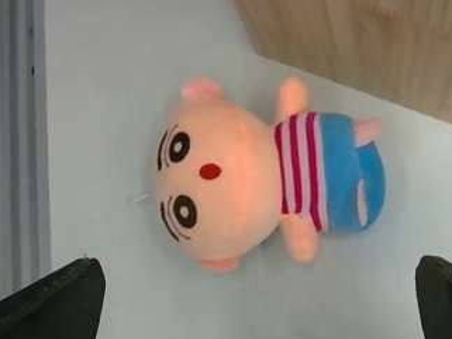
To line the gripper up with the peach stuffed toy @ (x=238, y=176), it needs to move 0.5 in left.
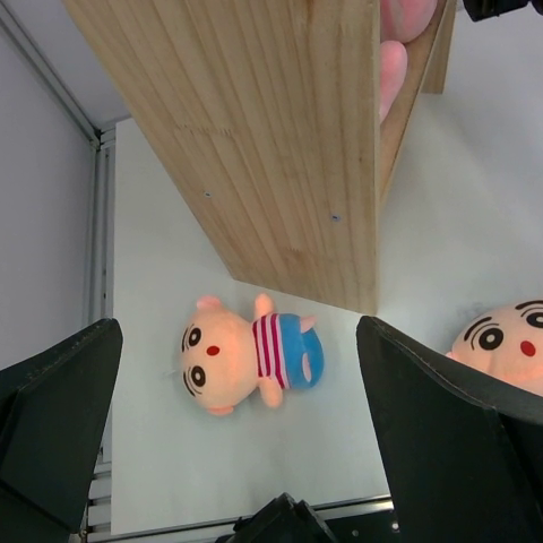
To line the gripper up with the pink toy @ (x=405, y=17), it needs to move 5.9 in right.
